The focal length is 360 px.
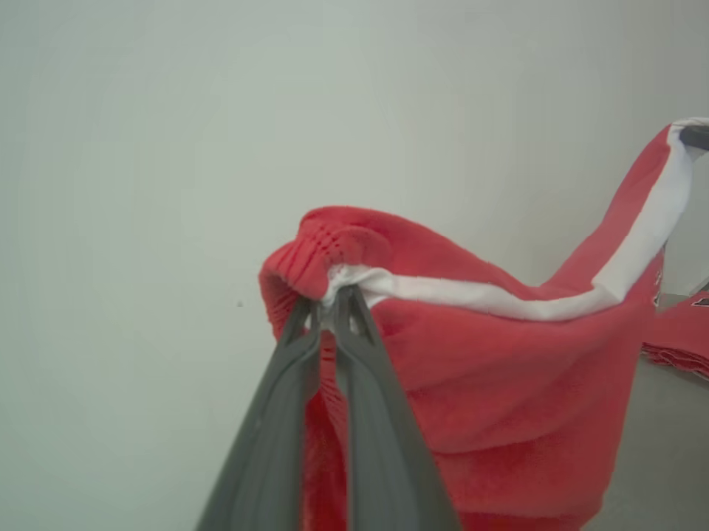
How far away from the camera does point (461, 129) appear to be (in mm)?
620

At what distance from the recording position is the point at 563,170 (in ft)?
2.490

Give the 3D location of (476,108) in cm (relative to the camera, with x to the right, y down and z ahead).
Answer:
(20.5, -26.4, 62.9)

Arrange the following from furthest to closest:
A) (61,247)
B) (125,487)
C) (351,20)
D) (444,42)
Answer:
(444,42), (351,20), (125,487), (61,247)

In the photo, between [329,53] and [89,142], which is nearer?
[89,142]

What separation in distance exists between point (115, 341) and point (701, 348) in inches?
28.70

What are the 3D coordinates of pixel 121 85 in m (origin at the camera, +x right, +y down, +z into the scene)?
(-0.259, -0.203, 0.379)

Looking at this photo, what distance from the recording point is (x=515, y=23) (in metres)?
0.627

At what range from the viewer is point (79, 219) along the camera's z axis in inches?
14.65

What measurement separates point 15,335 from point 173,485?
11.05 inches

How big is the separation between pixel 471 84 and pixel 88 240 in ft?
2.005

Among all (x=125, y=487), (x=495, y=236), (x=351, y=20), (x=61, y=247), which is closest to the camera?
(x=61, y=247)

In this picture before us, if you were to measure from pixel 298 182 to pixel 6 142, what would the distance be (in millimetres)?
324

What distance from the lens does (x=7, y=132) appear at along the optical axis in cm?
33.1

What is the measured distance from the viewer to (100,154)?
37.6cm

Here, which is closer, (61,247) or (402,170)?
(61,247)

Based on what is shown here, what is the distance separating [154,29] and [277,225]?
0.863 ft

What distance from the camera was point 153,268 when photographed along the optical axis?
0.416 m

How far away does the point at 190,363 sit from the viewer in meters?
0.450

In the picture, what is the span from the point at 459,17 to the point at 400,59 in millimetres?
129

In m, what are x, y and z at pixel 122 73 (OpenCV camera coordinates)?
(-0.257, -0.215, 0.378)

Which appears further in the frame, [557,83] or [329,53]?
[557,83]

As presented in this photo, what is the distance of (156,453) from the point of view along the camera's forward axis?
0.442 m
